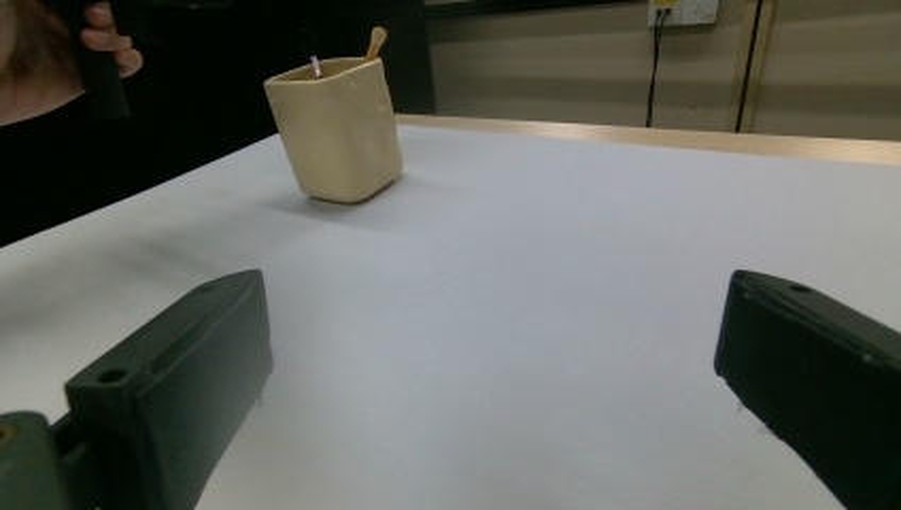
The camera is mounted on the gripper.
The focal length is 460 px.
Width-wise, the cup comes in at 98 millimeters.
